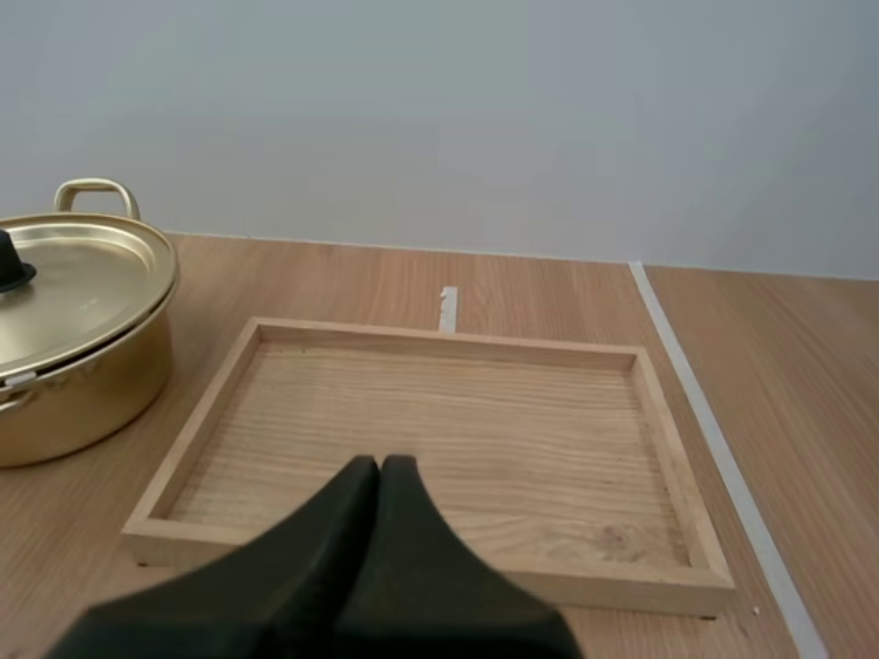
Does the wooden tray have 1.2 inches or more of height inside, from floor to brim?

No

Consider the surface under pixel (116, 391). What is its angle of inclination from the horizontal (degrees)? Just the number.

76

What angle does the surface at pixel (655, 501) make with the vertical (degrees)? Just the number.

90

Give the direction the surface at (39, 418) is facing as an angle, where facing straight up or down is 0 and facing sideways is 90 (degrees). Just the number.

75

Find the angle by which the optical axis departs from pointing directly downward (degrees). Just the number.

53

